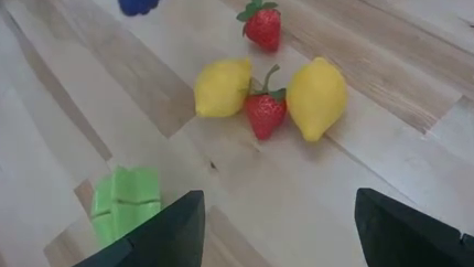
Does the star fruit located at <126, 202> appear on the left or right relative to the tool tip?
Left, judging by the image.
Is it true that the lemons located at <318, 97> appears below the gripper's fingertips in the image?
No.
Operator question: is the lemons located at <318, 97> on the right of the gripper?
Yes.
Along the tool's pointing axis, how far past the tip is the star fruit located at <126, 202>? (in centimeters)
About 11.4 centimeters, forward only.
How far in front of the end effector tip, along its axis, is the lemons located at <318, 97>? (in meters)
0.142 meters forward.
